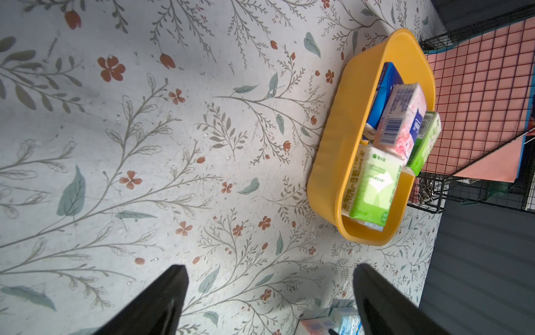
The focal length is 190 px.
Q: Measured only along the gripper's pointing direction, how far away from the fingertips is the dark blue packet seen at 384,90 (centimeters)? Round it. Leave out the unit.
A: 17
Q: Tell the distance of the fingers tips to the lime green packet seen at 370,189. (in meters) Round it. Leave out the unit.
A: 0.14
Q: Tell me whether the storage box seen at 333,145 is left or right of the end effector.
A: right
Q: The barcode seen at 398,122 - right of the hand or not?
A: yes
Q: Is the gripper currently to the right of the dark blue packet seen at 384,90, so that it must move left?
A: no
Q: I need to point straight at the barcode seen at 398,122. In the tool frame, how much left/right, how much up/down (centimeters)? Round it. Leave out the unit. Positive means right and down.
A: 14, -4
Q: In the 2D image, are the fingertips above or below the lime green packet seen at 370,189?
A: below
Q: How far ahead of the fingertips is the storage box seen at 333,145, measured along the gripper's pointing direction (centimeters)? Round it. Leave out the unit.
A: 15
